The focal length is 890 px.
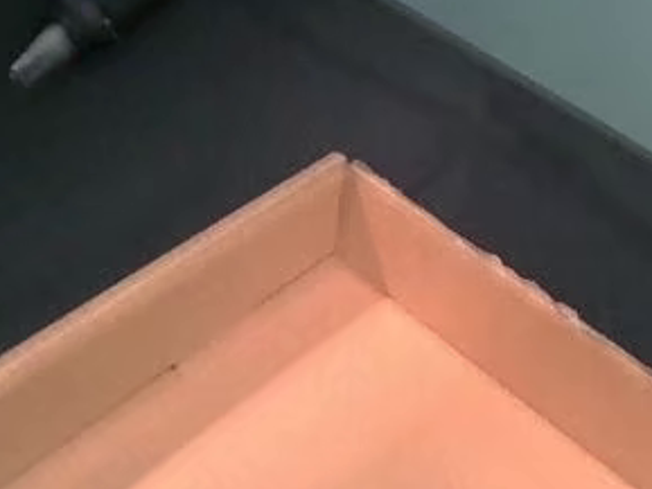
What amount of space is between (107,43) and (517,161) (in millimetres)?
163

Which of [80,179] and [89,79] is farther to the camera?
[89,79]

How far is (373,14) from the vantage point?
38.0 centimetres

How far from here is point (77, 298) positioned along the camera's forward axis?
26.8cm

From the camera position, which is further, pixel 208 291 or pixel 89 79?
pixel 89 79

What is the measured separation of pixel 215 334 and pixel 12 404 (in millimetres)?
65

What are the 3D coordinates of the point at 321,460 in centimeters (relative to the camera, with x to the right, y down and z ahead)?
(-0.1, 5.8, 23.7)

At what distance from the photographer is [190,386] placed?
0.248 m

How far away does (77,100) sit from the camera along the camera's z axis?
0.327 m

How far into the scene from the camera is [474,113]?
0.342 metres

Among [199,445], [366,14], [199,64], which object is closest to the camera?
[199,445]

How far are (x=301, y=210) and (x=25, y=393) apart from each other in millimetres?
90

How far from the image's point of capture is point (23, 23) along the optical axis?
0.352 meters

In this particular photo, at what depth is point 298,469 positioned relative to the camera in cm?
23.4

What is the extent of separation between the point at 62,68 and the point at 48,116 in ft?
0.090

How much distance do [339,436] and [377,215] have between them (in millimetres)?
65

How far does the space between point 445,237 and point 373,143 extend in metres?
0.089

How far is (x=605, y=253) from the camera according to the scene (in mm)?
300

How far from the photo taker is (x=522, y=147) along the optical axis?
331 mm

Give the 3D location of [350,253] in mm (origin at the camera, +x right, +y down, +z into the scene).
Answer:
(8, 3, 278)

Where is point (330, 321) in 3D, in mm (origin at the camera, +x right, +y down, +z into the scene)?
(2, 23, 268)

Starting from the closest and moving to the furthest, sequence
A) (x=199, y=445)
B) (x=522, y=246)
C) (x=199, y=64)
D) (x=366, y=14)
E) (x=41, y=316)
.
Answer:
(x=199, y=445) < (x=41, y=316) < (x=522, y=246) < (x=199, y=64) < (x=366, y=14)

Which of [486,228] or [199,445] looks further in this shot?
[486,228]
